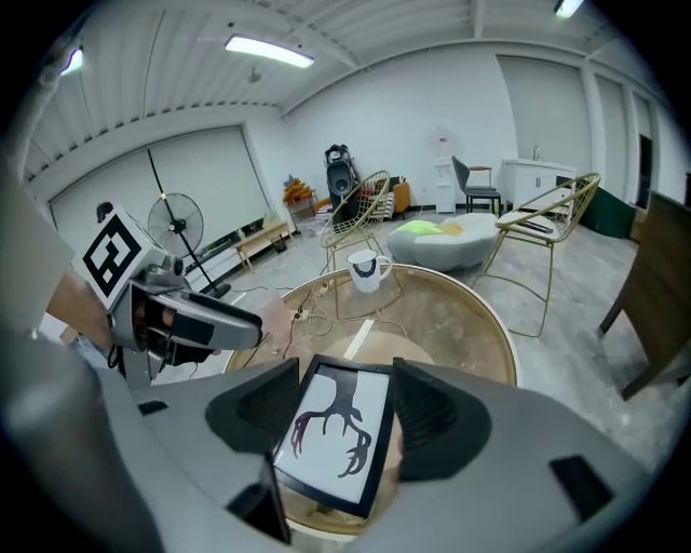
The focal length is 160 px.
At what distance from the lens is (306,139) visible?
269.5 centimetres

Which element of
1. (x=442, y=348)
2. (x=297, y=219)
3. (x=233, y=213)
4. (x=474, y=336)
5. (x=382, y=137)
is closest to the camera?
(x=474, y=336)

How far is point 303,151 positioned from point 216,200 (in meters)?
2.032

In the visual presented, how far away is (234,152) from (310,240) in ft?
7.296

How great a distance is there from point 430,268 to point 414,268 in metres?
0.660

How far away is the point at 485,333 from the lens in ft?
0.840

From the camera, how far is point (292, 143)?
2802 millimetres

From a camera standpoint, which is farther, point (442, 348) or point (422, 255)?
point (422, 255)

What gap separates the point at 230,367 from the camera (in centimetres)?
30.6

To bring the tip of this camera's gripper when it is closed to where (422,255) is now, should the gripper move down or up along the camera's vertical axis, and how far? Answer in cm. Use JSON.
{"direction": "up", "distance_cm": 21.3}

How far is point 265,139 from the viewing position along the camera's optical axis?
234.0cm

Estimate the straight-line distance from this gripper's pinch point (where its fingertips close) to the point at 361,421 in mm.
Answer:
148

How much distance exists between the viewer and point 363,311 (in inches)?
21.64

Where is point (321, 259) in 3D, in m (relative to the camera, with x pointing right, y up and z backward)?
(-0.267, 0.243, -1.811)

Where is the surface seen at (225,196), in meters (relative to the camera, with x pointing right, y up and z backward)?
(-2.064, 1.474, -2.251)

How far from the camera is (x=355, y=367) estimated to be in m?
0.240

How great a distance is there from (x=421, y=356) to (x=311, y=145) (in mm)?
3891

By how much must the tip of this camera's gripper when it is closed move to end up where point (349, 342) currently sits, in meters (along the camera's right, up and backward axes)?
(0.023, -0.172, -0.467)

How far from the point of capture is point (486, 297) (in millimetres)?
769

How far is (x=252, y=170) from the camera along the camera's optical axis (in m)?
2.512

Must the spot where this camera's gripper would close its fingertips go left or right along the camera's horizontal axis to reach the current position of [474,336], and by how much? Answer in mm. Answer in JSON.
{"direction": "right", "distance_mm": 286}

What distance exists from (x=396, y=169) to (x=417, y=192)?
537 mm

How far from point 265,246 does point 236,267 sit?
0.668m

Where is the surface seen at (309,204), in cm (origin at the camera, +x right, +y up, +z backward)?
(-80.8, 174.5, -346.0)

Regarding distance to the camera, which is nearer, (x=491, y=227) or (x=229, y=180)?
(x=491, y=227)

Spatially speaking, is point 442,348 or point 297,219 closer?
point 442,348

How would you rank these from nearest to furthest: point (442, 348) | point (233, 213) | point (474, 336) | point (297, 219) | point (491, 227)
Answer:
point (474, 336), point (442, 348), point (491, 227), point (233, 213), point (297, 219)
